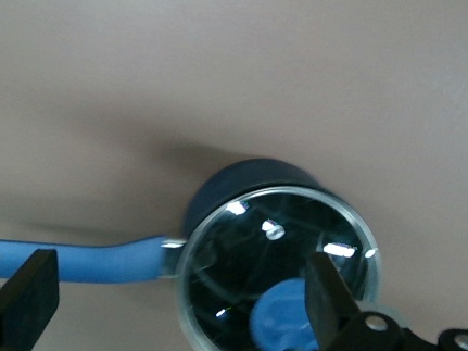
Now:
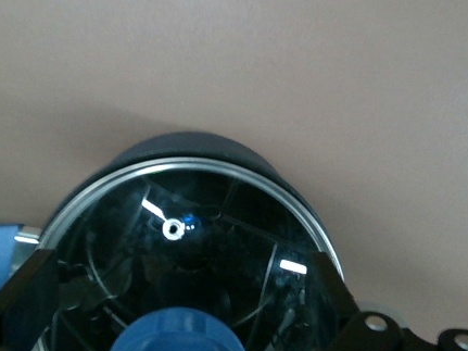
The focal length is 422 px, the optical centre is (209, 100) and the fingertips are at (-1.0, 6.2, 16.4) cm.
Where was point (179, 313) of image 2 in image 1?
[293, 282]
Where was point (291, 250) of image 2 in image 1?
[343, 241]
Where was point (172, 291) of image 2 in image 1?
[277, 272]
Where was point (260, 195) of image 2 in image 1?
[324, 207]
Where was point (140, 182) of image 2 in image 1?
[251, 203]
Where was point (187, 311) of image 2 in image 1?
[298, 280]
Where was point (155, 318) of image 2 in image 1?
[280, 287]
